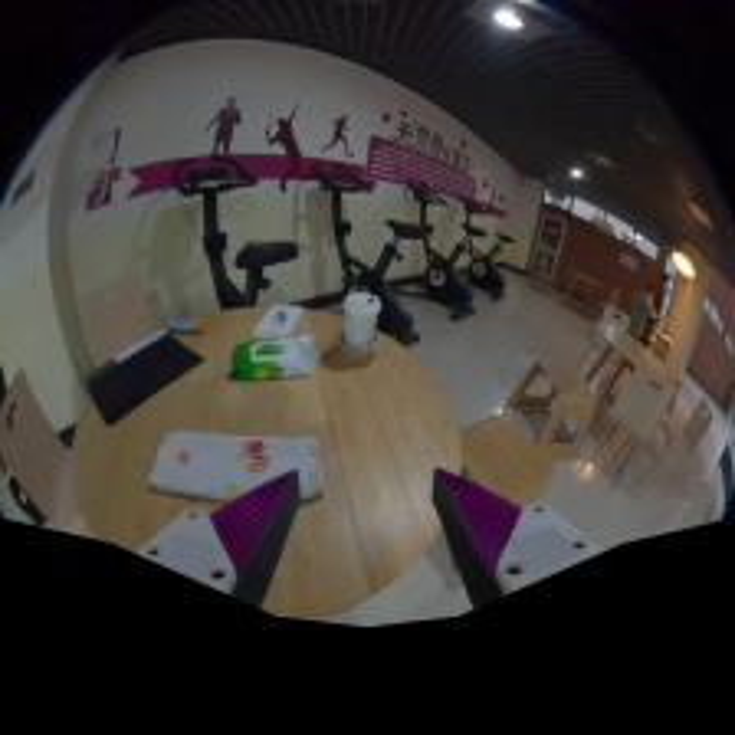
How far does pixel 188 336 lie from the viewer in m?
0.730

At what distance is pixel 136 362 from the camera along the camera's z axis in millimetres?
572

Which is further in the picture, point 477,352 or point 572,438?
point 477,352

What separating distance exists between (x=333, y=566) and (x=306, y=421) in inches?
11.08

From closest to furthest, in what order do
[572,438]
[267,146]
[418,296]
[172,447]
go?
1. [172,447]
2. [572,438]
3. [267,146]
4. [418,296]

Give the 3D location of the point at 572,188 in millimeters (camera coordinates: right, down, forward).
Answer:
(5052, -4388, 4550)

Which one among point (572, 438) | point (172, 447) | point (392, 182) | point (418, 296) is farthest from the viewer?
point (418, 296)

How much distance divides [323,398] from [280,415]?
0.100 metres

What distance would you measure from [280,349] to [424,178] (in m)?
3.562

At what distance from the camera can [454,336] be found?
2852 millimetres

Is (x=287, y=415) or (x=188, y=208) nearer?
(x=287, y=415)

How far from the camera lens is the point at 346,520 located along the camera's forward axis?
379 mm

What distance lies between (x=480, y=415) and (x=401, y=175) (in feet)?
9.081

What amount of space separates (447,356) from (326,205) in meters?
1.800

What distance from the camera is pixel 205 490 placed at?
1.177 ft

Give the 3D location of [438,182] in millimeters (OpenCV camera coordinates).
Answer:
(976, -2566, 3314)

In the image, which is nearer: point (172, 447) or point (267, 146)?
point (172, 447)

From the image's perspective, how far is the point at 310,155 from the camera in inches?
76.50

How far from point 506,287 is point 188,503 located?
5.708 meters

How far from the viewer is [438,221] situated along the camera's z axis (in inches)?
146.70

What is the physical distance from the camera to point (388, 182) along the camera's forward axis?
273.7 cm

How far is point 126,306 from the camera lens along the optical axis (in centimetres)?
104.4

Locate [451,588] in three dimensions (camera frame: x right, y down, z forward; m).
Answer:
(0.344, 0.921, 0.875)
